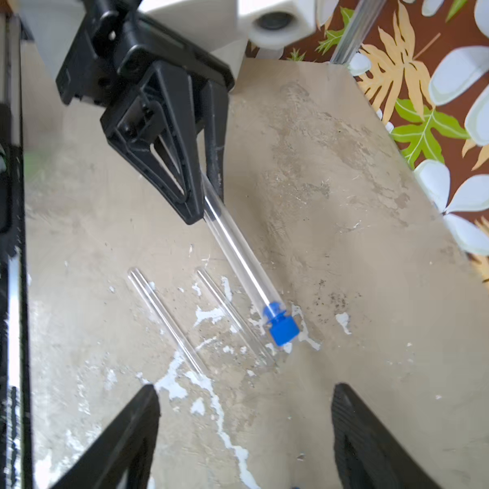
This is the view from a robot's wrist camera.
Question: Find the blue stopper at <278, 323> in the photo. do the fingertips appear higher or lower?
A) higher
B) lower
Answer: B

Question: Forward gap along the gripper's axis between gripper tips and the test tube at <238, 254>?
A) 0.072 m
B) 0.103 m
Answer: A

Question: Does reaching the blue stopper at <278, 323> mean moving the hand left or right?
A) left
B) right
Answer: B

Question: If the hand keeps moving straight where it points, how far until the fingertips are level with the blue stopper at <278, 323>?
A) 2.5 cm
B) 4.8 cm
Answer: B

